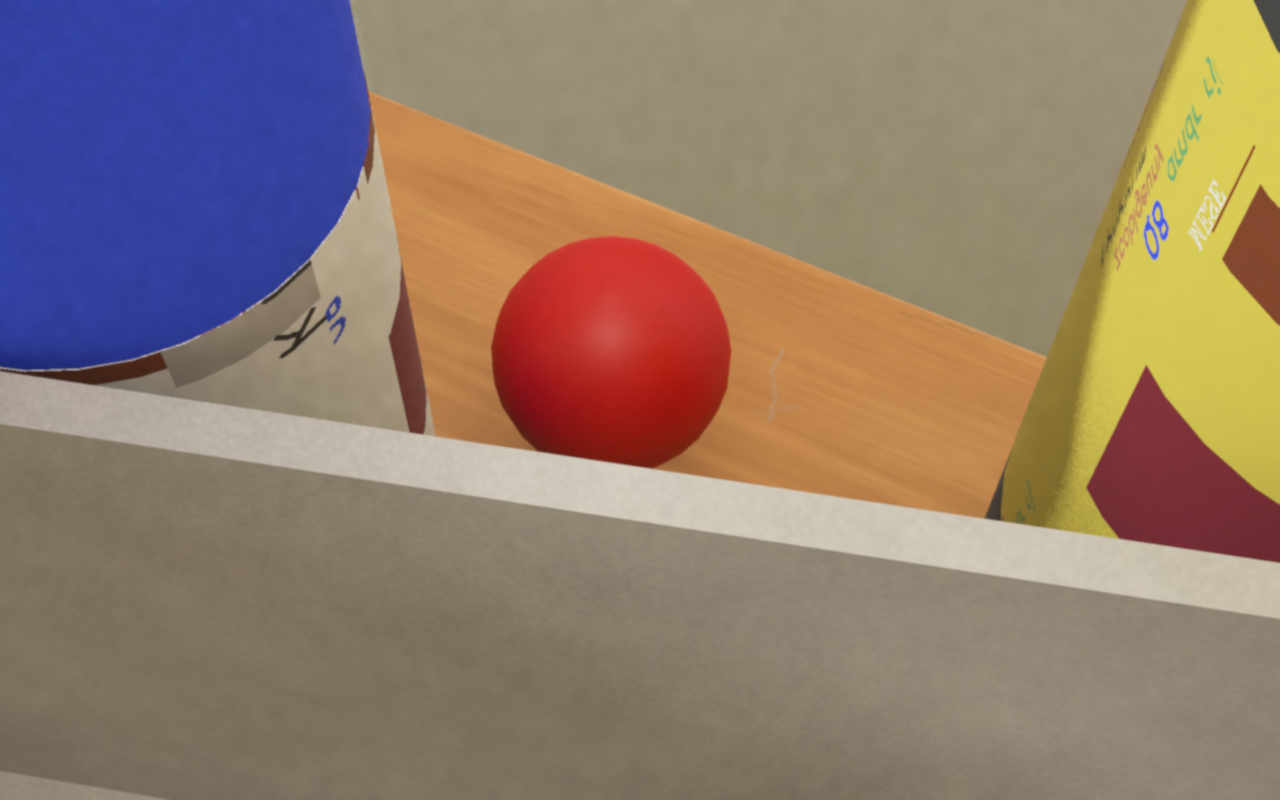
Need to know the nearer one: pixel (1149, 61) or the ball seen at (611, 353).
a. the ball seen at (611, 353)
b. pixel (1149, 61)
a
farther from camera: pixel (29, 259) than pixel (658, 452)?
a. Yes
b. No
b
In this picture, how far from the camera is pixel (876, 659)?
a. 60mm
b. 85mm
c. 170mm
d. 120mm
c
